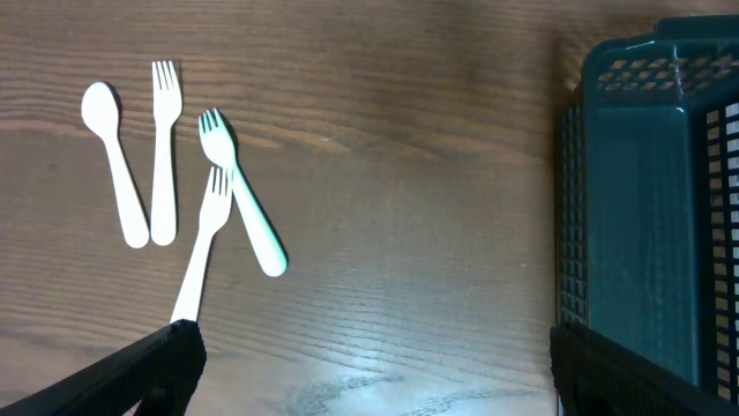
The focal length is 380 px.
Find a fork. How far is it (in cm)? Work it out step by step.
Position in the image: (168, 96)
Endpoints: (166, 244), (167, 61)
Span in the image = √((167 - 166)² + (244 - 61)²) = 183 px
Physical span ≈ 16.8 cm
Depth = focal length × physical span / span in the image = 380 × 16.8 / 183 = 34.9 cm
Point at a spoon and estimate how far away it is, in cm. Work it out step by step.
Position in the image: (101, 110)
Endpoints: (91, 86), (146, 243)
Span in the image = √((146 - 91)² + (243 - 86)²) = 166 px
Physical span ≈ 15.8 cm
Depth = focal length × physical span / span in the image = 380 × 15.8 / 166 = 36.2 cm
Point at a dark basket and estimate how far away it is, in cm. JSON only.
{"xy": [648, 145], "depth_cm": 29.4}
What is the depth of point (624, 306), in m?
0.289
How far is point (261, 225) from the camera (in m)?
0.324
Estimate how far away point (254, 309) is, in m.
0.322
